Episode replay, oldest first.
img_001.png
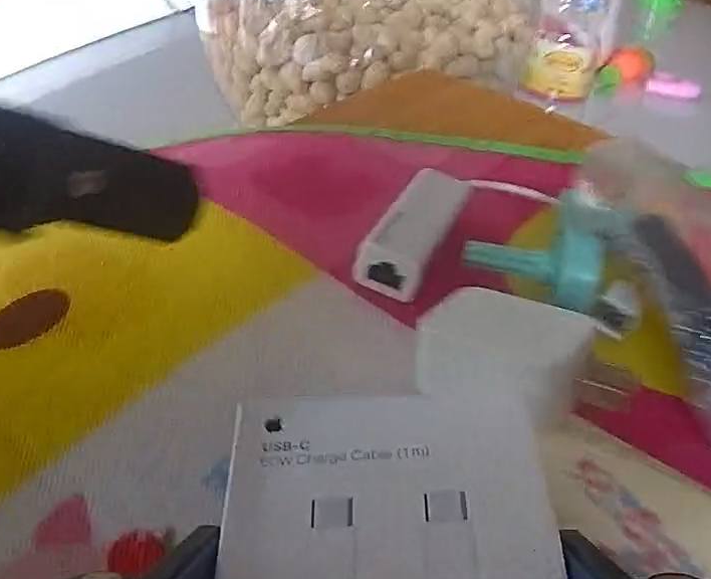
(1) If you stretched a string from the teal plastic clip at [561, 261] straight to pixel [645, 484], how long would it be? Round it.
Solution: 3 inches
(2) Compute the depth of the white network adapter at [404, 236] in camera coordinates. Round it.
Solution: 9 inches
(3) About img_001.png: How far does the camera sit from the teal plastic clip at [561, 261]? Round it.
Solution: 9 inches
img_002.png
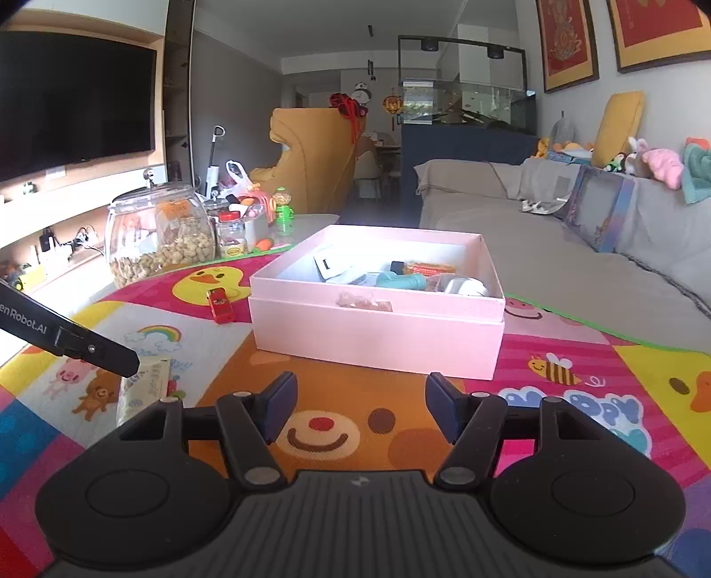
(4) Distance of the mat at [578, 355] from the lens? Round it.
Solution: 10 inches
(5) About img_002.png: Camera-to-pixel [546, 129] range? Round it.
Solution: 69 inches
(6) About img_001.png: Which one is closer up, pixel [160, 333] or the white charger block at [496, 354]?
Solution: the white charger block at [496, 354]
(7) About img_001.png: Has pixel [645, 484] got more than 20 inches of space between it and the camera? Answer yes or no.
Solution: no
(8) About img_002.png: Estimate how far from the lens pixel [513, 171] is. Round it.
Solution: 70 inches
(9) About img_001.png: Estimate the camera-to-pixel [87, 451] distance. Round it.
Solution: 7 inches
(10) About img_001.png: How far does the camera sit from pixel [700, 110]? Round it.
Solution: 29 inches
